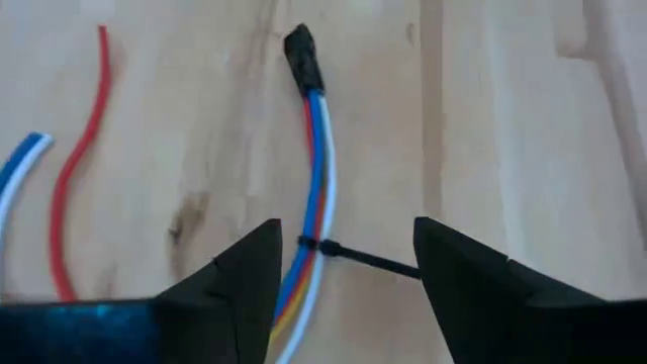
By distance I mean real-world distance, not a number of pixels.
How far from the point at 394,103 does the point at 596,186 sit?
123mm

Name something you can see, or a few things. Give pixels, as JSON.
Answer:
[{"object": "cables", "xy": [315, 182]}, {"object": "thin black tie", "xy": [359, 257]}]

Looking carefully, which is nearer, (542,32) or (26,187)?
(26,187)

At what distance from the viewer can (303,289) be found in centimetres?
16.0

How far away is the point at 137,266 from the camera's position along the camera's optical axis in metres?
0.161

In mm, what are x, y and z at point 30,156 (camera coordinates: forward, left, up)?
(173, 156, 13)

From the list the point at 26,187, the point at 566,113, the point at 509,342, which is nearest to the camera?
the point at 509,342

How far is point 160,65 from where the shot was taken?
193 mm

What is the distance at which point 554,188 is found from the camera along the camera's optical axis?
18.1 centimetres

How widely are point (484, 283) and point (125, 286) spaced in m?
0.160

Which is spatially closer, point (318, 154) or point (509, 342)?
point (509, 342)

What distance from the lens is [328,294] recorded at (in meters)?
0.160

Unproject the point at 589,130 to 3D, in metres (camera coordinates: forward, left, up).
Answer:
(0.193, -0.161, 0.030)

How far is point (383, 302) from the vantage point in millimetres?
160

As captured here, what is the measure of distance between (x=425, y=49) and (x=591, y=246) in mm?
146

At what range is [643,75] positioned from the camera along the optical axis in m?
0.206

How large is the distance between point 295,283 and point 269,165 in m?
0.064

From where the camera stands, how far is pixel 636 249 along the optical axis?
0.173 metres
